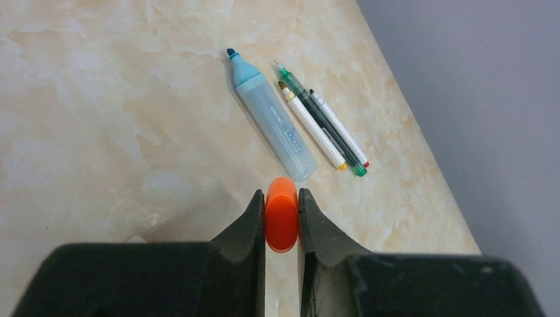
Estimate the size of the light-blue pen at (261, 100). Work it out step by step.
Real span ~ 10.3 cm
Endpoints: (229, 49), (308, 176)
Apparent span = sqrt((308 - 229)**2 + (176 - 49)**2) = 150 px
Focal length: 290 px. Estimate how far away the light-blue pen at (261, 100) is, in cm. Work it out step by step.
Depth = focal length * real span / apparent span = 290 * 10.3 / 150 = 19.9 cm
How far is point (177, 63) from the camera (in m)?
0.17
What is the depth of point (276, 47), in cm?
23.0
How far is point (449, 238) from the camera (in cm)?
34.5
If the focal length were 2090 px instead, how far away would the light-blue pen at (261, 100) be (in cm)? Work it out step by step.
Depth = focal length * real span / apparent span = 2090 * 10.3 / 150 = 143.5 cm
